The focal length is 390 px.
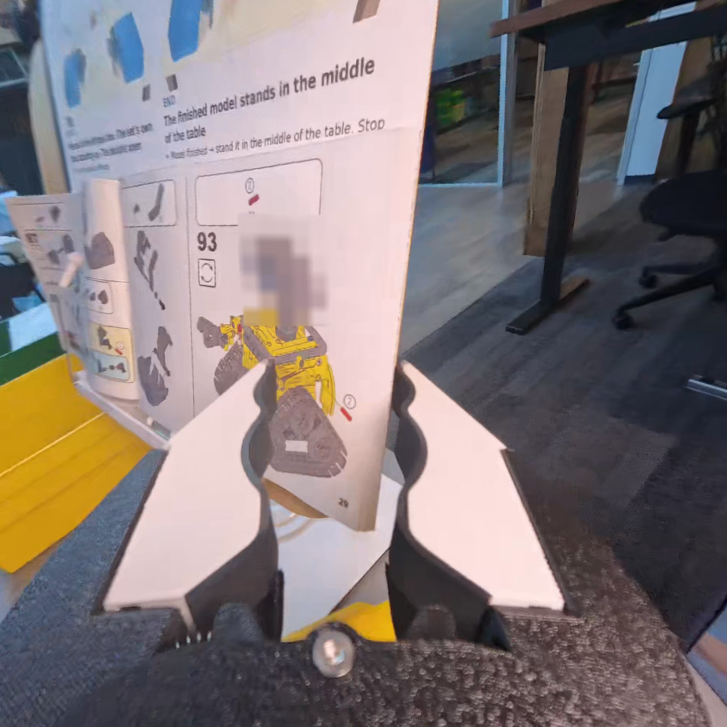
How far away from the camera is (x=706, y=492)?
1.01 metres

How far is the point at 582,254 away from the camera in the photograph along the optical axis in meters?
2.31

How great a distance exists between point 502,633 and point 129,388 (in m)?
0.23

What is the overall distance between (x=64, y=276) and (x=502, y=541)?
30.8cm

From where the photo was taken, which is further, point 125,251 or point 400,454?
point 125,251

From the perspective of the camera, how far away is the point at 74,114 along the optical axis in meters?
0.23

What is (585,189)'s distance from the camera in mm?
3207

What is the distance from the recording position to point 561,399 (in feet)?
4.54

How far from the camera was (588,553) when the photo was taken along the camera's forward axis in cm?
6.8

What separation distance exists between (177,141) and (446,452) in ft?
0.56

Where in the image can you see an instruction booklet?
(286,289)

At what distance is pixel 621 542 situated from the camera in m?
0.94

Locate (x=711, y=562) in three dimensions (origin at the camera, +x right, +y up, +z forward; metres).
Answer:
(0.771, -0.455, 0.875)

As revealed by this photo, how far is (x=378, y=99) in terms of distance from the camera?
112 millimetres

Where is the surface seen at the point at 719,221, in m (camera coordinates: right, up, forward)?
(1.081, 0.414, 1.322)
